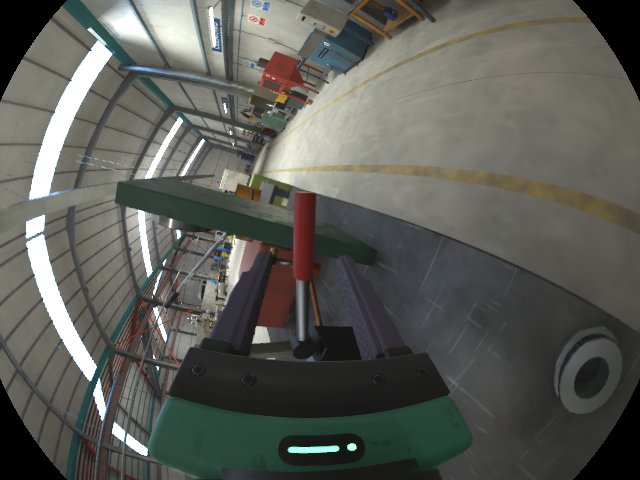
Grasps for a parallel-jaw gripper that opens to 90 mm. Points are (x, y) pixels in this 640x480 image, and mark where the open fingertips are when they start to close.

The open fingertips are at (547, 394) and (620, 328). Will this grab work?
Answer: Yes

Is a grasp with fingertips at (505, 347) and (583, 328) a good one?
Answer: No

